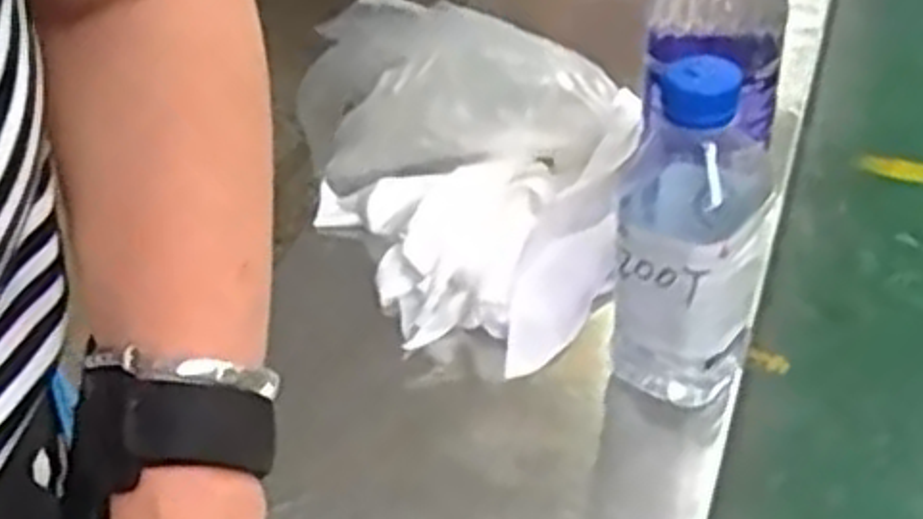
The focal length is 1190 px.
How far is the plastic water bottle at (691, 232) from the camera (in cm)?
54.1
